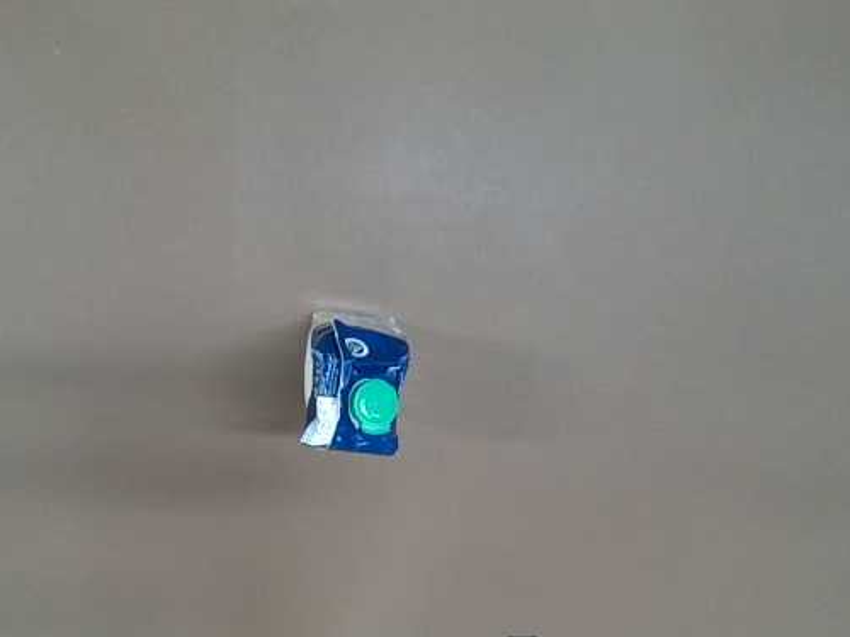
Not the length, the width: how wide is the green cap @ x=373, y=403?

My estimate is 3.1 cm.

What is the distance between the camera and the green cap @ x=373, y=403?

It's roughly 42.8 cm from the lens.

